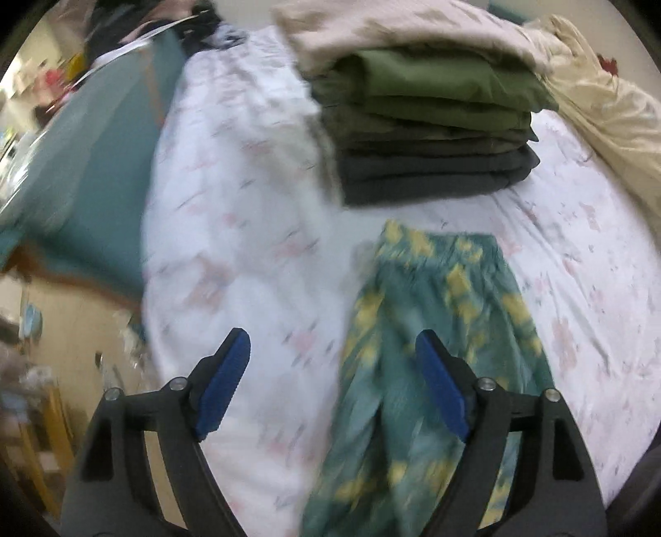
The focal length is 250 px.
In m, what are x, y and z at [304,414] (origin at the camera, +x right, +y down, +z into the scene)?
(-0.025, 0.138, 0.205)

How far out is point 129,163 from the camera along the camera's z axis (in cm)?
23.6

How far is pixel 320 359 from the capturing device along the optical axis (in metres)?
0.226

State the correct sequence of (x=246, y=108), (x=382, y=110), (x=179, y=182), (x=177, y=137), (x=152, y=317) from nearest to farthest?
(x=382, y=110)
(x=152, y=317)
(x=179, y=182)
(x=177, y=137)
(x=246, y=108)

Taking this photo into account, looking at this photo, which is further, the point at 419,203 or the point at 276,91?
the point at 276,91

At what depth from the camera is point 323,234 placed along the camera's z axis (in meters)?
0.270

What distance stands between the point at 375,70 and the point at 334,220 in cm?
16.1

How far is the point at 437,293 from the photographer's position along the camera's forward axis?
0.713 feet

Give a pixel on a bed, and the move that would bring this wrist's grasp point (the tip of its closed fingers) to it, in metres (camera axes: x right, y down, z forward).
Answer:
[256, 256], offset (-0.080, -0.043, 0.132)

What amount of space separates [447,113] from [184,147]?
1.201 ft

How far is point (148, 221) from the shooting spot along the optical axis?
10.16 inches

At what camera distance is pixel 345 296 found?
0.820ft

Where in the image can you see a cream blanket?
(599, 112)

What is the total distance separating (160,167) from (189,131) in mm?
97

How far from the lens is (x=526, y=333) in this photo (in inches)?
7.23

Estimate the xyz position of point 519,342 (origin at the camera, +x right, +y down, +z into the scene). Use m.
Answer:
(0.178, 0.074, 0.186)

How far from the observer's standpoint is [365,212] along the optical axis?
0.922 ft

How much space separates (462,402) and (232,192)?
304 millimetres

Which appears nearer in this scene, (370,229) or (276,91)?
(370,229)
